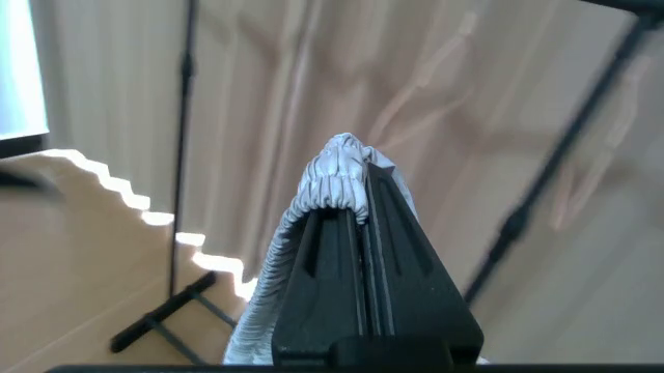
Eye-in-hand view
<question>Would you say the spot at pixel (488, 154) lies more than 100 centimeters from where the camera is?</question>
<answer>no</answer>
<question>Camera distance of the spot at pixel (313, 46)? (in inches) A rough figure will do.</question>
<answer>about 31 inches</answer>
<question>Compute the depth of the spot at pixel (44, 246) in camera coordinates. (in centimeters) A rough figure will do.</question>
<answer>about 114 centimeters</answer>
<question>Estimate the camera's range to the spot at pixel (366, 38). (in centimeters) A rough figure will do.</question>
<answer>about 76 centimeters</answer>
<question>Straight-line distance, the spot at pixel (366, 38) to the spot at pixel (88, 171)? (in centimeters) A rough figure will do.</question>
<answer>about 128 centimeters</answer>
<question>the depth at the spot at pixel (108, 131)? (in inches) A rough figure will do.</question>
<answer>about 48 inches</answer>
